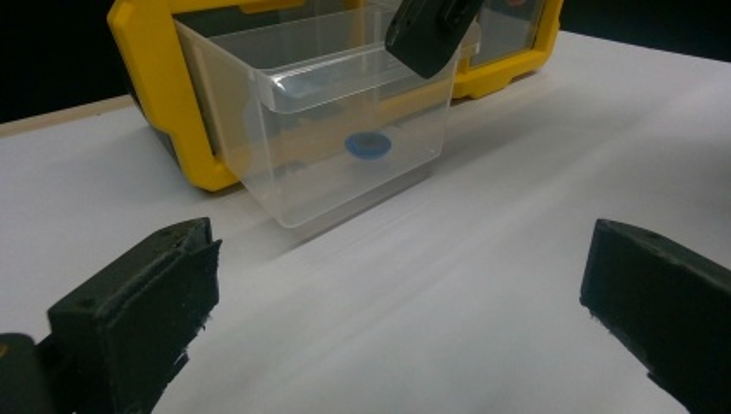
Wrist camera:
### What's the camera's distance to the drawer near 328,130?
Roughly 174 millimeters.

### Is pixel 333,333 nearer the camera than pixel 68,157 is?
Yes.

### Quick sanity check: pixel 466,137 more than 200 millimeters out from the camera?
Yes.

### How far away does pixel 516,394 sit from the point where this was shot?
Roughly 150 millimeters.

